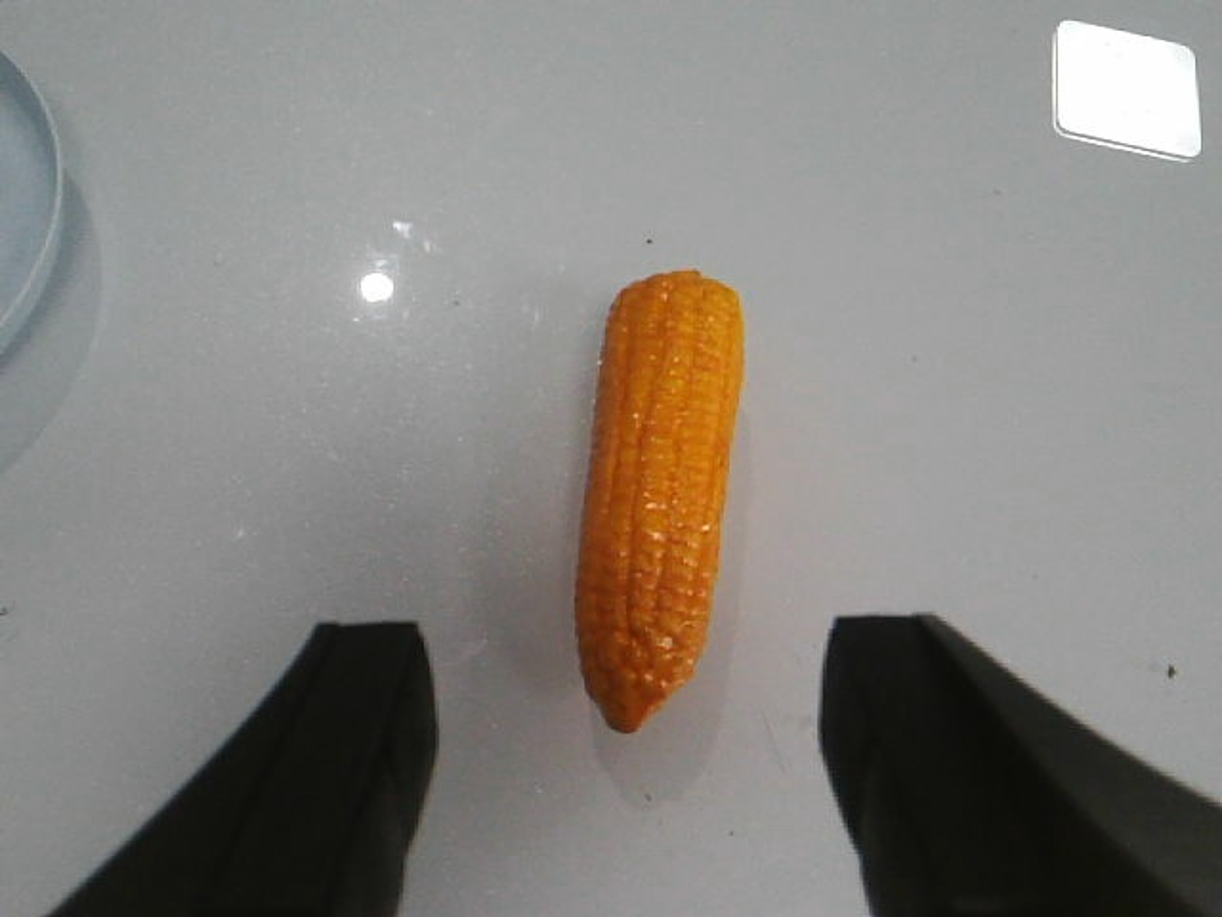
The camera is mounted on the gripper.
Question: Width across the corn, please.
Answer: About 3.8 centimetres across.

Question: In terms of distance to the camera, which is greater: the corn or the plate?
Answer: My answer is the plate.

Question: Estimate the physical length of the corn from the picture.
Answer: Somewhere around 13.3 centimetres.

